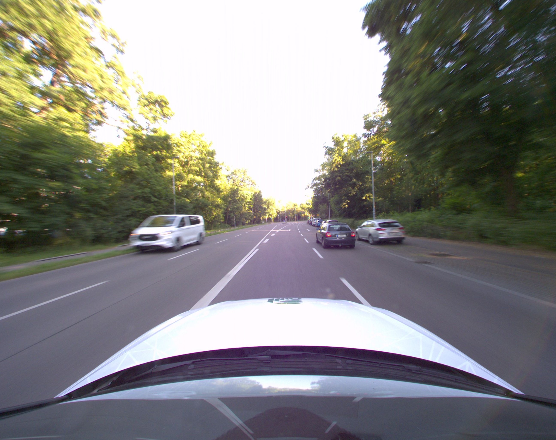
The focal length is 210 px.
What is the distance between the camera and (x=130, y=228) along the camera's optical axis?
53.0 feet

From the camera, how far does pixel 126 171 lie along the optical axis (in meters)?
17.5

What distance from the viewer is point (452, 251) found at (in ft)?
28.6

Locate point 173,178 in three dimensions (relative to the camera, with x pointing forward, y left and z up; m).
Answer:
(27.68, 14.43, 5.31)

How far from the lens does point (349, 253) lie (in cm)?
933

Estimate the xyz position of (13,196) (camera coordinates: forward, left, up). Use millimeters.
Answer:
(9735, 12552, 1032)

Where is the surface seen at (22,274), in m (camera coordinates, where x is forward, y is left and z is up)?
(6.22, 7.75, -1.63)

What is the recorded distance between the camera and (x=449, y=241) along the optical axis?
11.7 m

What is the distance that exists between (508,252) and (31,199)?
21.1m

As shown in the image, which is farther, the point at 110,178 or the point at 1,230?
the point at 110,178

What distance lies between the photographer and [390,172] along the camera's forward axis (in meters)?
48.2

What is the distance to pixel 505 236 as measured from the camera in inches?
370

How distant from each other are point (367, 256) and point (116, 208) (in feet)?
54.5

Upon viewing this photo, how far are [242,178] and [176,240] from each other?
6501cm

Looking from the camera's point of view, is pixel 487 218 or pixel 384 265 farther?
pixel 487 218

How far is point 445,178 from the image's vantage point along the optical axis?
37.9 feet

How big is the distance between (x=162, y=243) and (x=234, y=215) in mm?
35629

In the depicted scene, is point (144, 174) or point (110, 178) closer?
point (110, 178)

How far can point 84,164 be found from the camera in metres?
11.4

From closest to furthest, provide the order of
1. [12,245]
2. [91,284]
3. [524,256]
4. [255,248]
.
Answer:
[91,284] → [524,256] → [255,248] → [12,245]

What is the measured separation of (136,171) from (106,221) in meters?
4.47

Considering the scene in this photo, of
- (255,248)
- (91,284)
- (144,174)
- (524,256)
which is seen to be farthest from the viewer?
(144,174)

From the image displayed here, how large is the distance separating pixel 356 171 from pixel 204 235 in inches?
827
